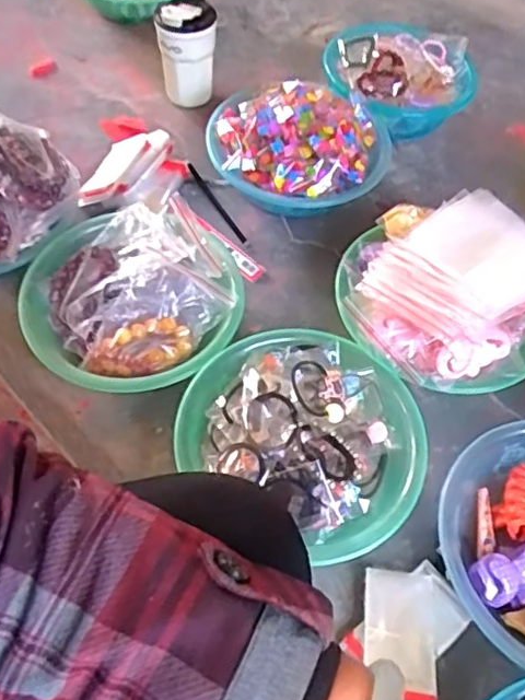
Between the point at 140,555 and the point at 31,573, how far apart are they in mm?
48

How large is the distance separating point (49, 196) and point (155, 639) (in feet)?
2.042

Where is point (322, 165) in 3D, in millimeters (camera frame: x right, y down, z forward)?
(74, -228, 811)

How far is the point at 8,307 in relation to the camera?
2.603ft

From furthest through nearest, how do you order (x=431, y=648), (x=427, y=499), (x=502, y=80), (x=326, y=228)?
(x=502, y=80) > (x=326, y=228) > (x=427, y=499) > (x=431, y=648)

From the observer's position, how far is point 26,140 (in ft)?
2.526

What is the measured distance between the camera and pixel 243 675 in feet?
0.921

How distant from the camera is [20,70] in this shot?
102.8cm

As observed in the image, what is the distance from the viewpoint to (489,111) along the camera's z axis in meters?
1.043

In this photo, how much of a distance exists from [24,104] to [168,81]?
0.247m

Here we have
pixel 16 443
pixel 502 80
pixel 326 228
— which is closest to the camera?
pixel 16 443

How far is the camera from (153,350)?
27.23 inches

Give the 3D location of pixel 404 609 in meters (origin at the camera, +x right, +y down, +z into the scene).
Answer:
(0.131, 0.239, 0.613)

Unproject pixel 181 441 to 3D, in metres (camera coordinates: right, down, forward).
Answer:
(-0.080, 0.089, 0.646)

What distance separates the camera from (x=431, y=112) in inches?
36.56

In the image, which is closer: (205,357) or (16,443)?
(16,443)

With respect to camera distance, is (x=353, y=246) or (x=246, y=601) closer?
(x=246, y=601)

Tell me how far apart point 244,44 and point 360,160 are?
419mm

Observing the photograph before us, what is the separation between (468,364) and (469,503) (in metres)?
0.138

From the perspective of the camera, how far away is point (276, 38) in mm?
1140

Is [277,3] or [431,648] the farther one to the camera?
[277,3]

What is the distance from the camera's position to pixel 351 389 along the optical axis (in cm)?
67.7

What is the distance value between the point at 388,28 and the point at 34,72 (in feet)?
1.840
